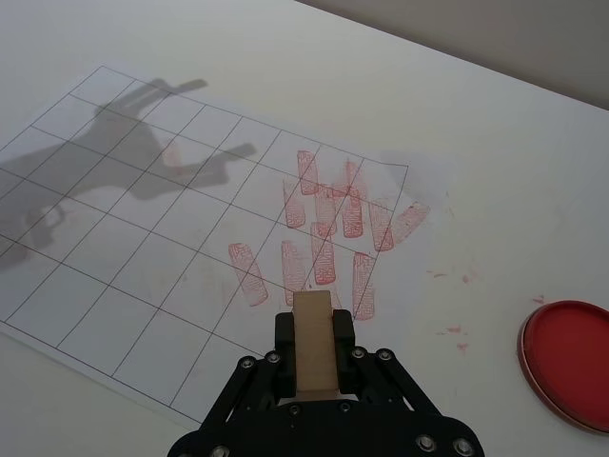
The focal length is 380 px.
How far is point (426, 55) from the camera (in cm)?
32.0
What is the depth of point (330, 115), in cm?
27.2
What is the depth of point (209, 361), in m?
0.186
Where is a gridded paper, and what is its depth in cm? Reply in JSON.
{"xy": [167, 216], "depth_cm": 22.7}
